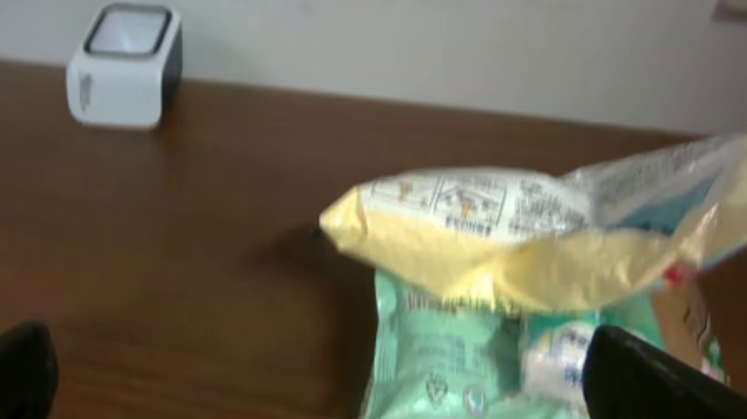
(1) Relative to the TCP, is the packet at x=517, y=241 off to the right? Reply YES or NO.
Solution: YES.
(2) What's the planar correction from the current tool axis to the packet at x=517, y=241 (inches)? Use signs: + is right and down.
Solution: (3.6, 2.7)
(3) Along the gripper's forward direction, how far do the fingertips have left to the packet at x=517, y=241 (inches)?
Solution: 5.5
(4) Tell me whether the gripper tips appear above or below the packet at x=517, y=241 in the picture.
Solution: Below.
